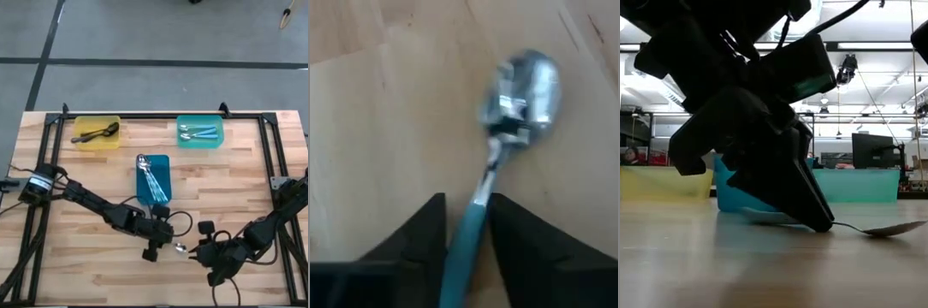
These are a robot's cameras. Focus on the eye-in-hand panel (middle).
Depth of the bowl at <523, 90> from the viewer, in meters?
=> About 0.09 m from the camera.
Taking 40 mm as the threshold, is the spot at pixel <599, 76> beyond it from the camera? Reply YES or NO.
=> YES
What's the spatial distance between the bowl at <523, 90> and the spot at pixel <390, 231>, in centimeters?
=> roughly 6 cm
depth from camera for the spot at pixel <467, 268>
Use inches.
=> Approximately 3 in.
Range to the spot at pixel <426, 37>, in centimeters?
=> Estimated at 10 cm.
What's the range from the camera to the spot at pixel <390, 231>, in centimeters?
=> About 9 cm from the camera.
